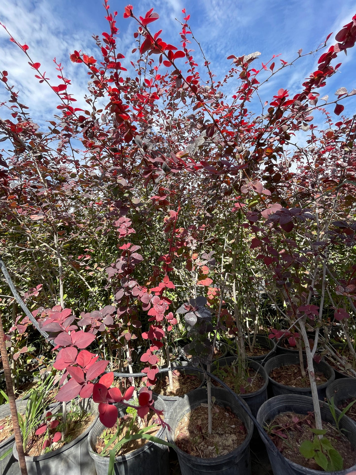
Query: Tell me the distance from the camera to the pot rim seen at 299,388. (Unit: cm)
Result: approximately 100.6 centimetres
Query: Distance from camera to the surface at 274,364 minus distance to the surface at 266,141: what is it in cm?
Result: approximately 36.4 centimetres
Query: Checking: how far is the surface at 214,237 from my camera right now in cm?
Result: approximately 117.7 centimetres
Query: Depth of the surface at 262,148 from the viewer in cm?
Result: approximately 82.8 centimetres
